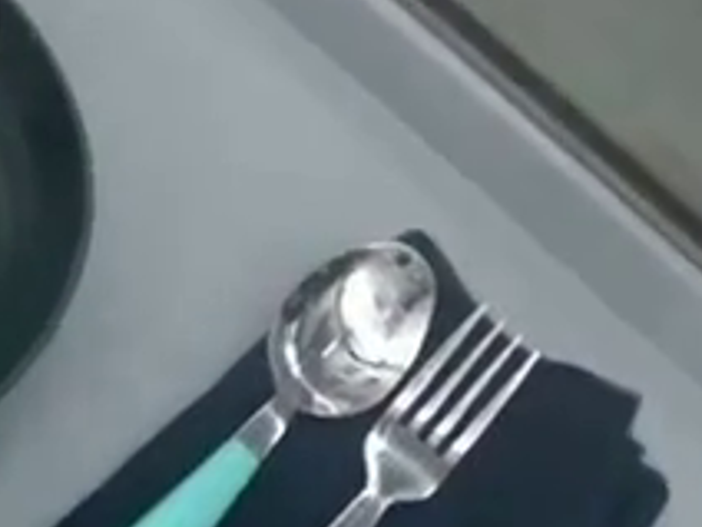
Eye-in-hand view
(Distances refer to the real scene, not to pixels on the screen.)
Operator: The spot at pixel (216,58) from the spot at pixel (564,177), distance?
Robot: 4.8 inches
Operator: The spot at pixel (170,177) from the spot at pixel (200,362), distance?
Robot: 2.5 inches
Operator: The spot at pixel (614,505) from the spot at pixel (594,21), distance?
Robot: 75.4 inches
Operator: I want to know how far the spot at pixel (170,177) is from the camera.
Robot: 12.5 inches
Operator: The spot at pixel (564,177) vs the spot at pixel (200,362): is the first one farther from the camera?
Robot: yep
